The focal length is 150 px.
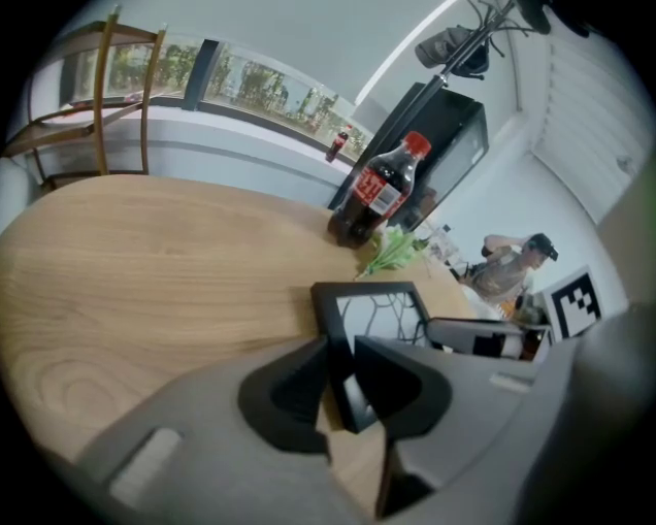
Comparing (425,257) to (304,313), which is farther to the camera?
(425,257)

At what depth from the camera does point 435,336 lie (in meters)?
0.135

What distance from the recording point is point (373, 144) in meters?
0.557

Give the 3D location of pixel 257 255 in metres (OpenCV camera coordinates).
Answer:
(-0.060, -0.006, 0.127)

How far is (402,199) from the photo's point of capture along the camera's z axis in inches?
5.97

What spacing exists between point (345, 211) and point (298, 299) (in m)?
0.115

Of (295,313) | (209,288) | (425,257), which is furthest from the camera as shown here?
(425,257)

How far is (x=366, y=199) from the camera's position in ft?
0.508

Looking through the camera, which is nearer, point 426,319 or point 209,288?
point 209,288

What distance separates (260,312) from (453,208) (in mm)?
2352

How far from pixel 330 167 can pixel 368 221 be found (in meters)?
0.739

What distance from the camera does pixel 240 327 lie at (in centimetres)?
8.8

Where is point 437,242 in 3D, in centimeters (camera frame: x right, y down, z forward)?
(30.3, -5.4, 37.4)

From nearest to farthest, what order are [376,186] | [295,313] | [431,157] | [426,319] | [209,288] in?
[209,288] → [295,313] → [376,186] → [426,319] → [431,157]

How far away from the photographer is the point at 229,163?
556 millimetres

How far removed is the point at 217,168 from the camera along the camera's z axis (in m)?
0.547

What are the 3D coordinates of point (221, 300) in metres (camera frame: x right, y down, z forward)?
(-0.070, 0.025, 0.091)

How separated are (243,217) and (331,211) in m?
0.141

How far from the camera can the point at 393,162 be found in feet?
0.435

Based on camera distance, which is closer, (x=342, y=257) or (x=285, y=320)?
(x=285, y=320)

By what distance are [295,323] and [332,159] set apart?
0.922m

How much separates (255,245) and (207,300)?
61 mm

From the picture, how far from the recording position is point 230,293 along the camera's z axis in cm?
9.7
